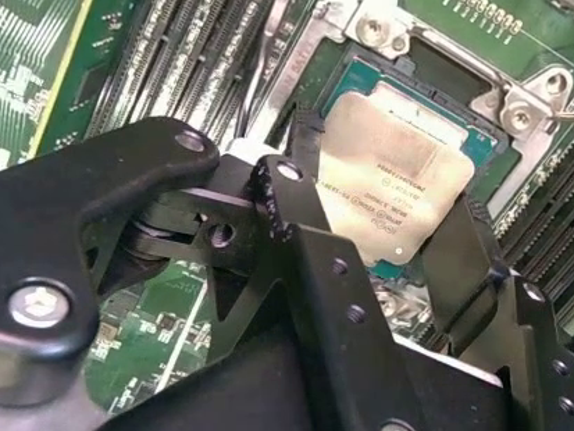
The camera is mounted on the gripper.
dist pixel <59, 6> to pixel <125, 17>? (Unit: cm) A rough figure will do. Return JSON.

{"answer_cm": 2}

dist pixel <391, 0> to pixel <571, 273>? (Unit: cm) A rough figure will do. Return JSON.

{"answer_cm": 10}

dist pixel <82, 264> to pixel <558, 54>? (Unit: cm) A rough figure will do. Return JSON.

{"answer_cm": 13}

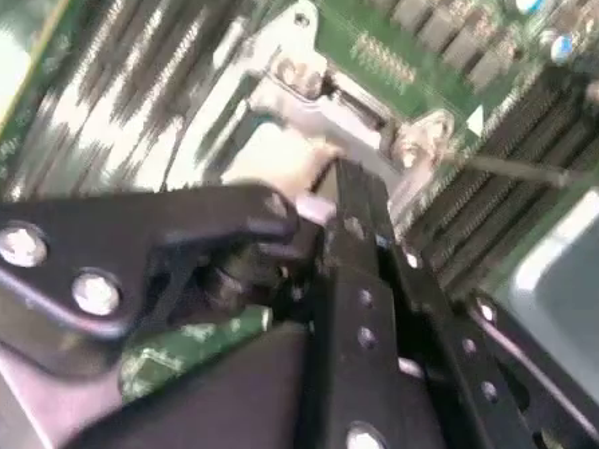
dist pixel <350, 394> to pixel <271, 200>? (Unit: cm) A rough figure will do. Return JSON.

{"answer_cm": 5}

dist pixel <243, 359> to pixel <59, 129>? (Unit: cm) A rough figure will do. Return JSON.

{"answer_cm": 12}

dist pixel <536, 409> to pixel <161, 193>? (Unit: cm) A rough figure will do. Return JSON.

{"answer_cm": 8}

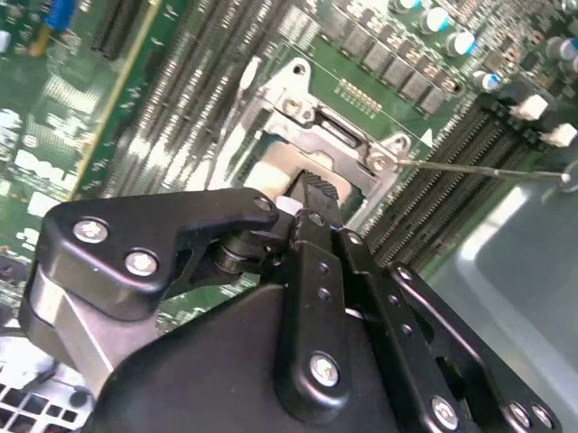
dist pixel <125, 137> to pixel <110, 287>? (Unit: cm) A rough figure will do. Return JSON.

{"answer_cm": 11}

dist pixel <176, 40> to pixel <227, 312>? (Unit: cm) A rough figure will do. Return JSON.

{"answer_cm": 12}

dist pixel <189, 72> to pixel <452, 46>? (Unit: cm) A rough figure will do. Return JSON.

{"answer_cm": 11}

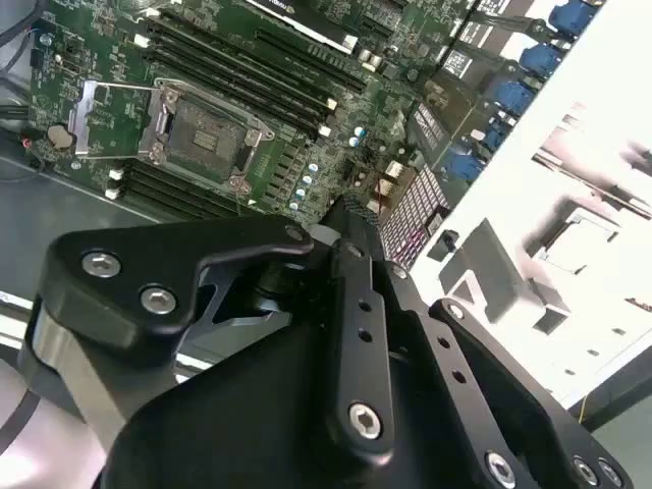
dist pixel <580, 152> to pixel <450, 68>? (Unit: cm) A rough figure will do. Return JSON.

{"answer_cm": 16}

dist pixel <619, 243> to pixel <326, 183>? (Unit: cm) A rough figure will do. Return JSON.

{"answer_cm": 30}

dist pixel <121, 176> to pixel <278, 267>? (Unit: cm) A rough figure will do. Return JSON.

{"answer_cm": 30}

